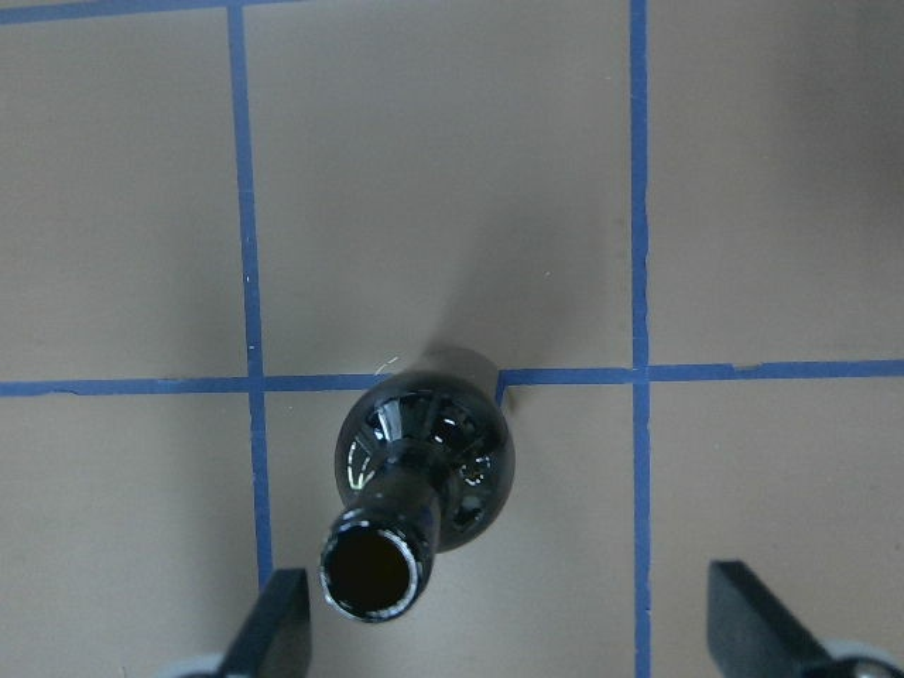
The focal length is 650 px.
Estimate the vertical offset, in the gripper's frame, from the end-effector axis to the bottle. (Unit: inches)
up by 0.5
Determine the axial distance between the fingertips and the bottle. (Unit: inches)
2.8
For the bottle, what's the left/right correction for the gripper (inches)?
left by 0.9
